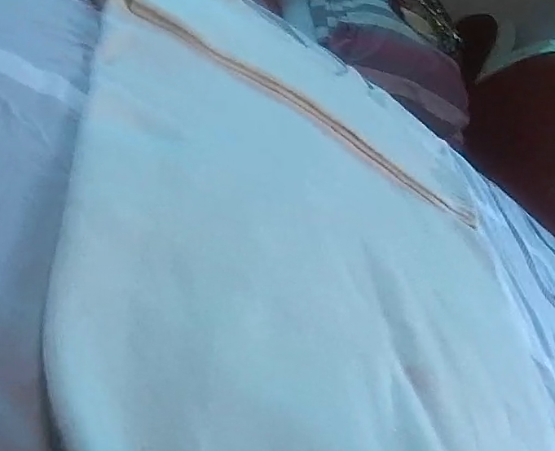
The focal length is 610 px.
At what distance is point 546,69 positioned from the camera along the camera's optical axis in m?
1.738

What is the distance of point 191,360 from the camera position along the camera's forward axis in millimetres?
175

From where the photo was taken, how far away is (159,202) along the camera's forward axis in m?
0.224

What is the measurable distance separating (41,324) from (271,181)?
16.7 cm

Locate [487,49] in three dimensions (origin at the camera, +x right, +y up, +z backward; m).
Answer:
(0.732, 0.641, -1.980)

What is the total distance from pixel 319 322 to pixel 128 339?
9.5 cm

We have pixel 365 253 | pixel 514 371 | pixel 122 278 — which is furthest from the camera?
pixel 514 371

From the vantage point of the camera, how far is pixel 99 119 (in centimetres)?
24.0

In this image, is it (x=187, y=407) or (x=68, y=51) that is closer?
(x=187, y=407)

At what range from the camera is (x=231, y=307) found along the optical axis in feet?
0.677

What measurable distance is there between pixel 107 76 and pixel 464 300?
26.3 cm

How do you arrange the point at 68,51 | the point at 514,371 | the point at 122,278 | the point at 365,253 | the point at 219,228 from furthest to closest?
the point at 514,371, the point at 365,253, the point at 68,51, the point at 219,228, the point at 122,278

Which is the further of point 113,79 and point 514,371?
point 514,371

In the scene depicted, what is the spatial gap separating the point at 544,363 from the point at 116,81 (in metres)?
0.375

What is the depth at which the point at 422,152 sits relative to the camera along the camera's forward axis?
22.59 inches

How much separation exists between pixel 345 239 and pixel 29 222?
181mm

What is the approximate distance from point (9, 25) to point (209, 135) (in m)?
0.110

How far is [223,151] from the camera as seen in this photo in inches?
11.40

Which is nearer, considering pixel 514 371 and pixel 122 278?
pixel 122 278

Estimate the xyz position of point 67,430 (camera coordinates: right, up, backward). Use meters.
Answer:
(-0.050, -0.048, -0.132)

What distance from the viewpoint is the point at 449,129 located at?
164.0cm

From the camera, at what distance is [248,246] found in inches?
9.52

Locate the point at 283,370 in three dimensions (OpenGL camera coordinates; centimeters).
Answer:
(0.2, -4.9, -20.3)
